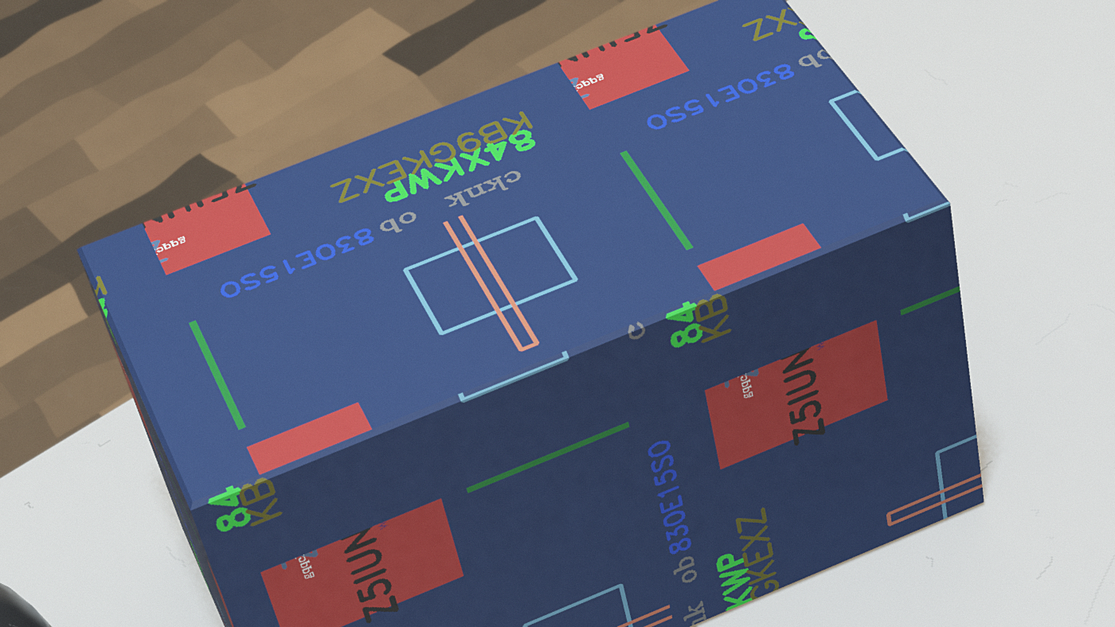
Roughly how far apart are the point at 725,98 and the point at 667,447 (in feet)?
0.200

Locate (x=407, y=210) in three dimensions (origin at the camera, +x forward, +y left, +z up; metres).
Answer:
(0.499, 0.025, 0.017)

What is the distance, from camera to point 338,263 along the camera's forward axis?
1.614 feet

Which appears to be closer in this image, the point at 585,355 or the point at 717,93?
the point at 585,355

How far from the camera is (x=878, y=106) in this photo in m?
0.608

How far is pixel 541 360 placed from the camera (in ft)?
1.533

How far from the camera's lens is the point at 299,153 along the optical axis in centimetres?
179.6

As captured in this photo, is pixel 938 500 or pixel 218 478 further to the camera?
pixel 938 500

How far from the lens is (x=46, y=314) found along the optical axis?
5.672 feet

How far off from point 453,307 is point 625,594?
61mm

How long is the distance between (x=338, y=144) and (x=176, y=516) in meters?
1.246

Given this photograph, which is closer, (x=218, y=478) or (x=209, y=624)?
(x=218, y=478)

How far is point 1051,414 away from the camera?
21.20 inches

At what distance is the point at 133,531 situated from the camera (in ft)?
1.828

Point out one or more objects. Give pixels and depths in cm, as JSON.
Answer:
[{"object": "box", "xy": [560, 347], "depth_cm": 46.9}]

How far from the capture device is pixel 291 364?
47.6 cm

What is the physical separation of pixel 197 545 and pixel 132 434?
8.1 cm

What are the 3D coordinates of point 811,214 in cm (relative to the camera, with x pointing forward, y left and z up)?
(48.1, -4.0, 1.6)
